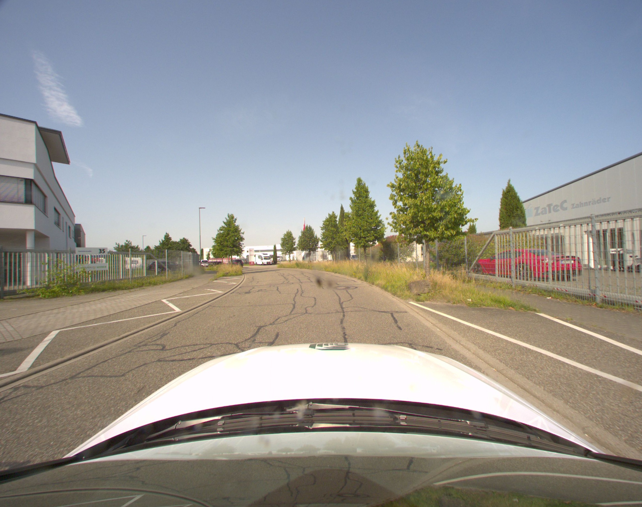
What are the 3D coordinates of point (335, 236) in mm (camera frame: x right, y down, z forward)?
(974, -1543, 23653)

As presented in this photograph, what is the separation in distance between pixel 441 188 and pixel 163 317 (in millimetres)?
9650

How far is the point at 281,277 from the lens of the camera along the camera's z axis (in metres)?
17.1

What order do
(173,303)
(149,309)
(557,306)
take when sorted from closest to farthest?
1. (557,306)
2. (149,309)
3. (173,303)

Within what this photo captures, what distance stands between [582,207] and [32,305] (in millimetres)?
42631

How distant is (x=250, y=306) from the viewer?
24.5 feet

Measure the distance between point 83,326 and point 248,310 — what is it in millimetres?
3760

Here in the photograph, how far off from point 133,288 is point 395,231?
13.3 metres

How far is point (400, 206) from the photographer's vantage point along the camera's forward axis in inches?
354

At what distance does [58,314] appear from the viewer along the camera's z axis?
23.2 feet

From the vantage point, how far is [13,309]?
780 centimetres

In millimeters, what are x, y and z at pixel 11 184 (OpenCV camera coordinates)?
(-18664, -3968, 14277)

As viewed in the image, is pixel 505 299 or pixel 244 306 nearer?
pixel 505 299

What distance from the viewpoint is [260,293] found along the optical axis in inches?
392

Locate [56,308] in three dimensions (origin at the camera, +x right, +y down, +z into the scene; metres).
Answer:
(-8.58, 1.78, 7.67)

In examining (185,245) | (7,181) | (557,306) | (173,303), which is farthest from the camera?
(185,245)

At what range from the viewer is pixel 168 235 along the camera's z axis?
2147 inches

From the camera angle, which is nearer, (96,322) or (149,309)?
(96,322)

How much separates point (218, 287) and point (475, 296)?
11.5 meters

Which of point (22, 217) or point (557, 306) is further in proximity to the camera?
point (22, 217)

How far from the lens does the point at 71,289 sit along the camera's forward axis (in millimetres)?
10783

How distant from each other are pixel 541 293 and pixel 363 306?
16.9ft

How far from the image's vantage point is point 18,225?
1432cm
